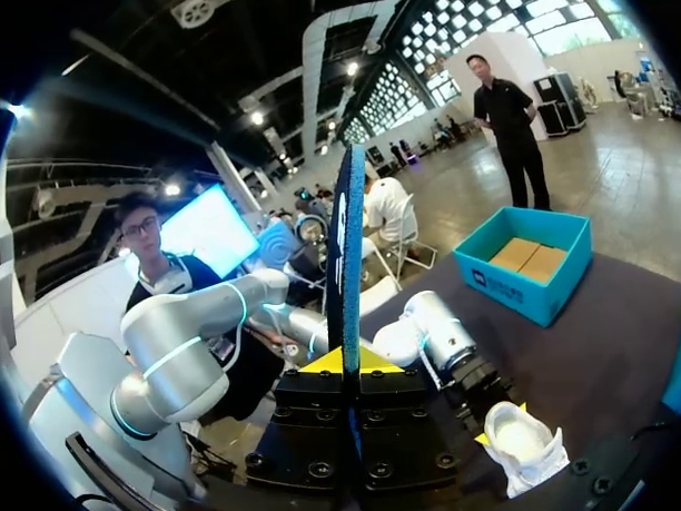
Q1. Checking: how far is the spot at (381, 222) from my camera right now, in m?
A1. 2.24

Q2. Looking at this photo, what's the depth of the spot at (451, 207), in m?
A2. 3.46

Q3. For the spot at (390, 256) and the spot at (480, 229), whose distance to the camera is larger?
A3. spot at (390, 256)

